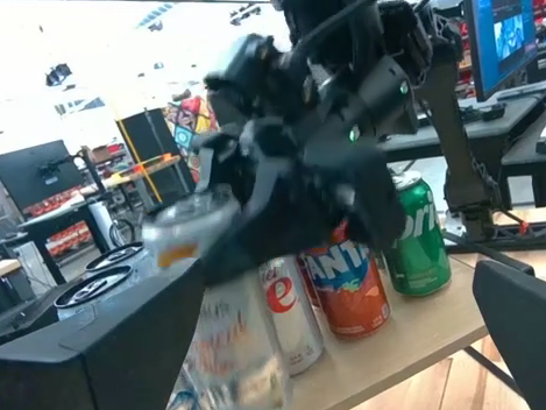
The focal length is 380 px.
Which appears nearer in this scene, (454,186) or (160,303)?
(160,303)

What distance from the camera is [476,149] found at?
0.928 m

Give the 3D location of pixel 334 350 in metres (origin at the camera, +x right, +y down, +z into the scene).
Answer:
(0.059, 0.139, 0.355)

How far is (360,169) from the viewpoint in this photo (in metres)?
0.165

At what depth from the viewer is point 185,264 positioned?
102mm

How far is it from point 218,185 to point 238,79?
0.249ft

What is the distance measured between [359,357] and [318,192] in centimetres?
20.7

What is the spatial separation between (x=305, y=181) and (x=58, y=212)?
3375 millimetres

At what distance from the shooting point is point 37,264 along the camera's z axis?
10.538 ft

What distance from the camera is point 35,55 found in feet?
15.056

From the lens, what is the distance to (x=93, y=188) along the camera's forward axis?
3440 millimetres

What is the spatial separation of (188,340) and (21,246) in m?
3.642

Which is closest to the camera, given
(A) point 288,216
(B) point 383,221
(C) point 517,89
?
(B) point 383,221

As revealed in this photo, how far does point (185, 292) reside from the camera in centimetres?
9.5

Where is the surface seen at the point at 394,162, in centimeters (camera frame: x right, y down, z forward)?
(38.1, -13.3, 115.6)

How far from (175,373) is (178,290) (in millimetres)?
20

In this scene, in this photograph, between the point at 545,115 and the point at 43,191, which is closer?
the point at 545,115

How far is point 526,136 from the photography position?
97.2cm

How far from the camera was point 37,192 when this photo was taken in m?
3.005

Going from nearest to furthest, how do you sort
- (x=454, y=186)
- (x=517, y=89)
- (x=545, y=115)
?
(x=454, y=186), (x=545, y=115), (x=517, y=89)

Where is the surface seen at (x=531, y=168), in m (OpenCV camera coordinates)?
(0.610, -0.087, 0.836)

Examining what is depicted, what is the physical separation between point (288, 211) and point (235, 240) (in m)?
0.032

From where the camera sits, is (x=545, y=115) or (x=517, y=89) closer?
(x=545, y=115)
